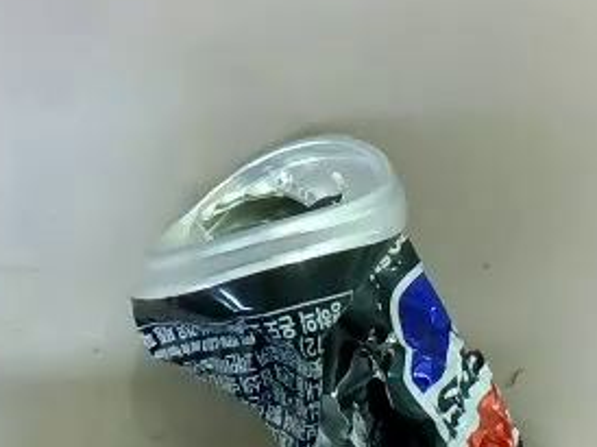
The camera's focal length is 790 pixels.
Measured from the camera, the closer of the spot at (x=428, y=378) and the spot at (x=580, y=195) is the spot at (x=428, y=378).
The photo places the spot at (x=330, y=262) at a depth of 14 cm.
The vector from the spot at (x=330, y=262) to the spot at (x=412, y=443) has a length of 4 cm.
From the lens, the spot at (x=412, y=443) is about 15 cm away.
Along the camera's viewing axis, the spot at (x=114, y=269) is 17 cm out.
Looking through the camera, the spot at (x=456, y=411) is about 15 cm away.
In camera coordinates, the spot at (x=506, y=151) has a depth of 18 cm.
